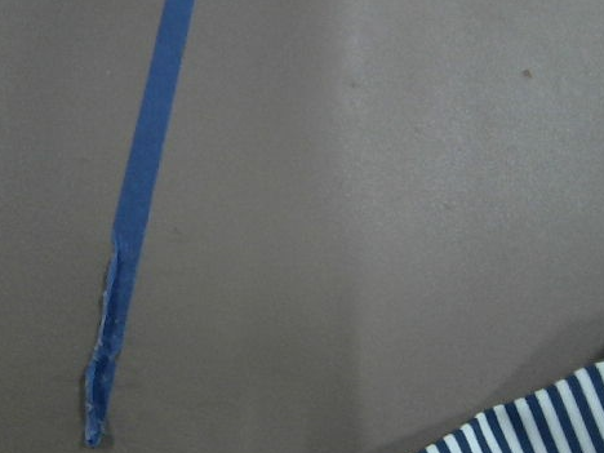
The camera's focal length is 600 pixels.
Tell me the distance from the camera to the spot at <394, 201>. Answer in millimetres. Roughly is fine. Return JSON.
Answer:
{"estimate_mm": 194}
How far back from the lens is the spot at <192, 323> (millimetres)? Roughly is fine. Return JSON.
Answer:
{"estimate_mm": 176}
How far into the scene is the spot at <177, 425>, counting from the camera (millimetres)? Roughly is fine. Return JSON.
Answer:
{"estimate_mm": 167}
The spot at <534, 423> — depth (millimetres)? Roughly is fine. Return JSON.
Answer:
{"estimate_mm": 180}
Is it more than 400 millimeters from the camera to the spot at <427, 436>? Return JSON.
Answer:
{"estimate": false}
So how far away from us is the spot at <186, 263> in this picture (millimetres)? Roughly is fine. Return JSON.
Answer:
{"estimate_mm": 181}
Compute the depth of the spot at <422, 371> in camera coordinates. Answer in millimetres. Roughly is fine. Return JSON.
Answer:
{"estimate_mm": 181}
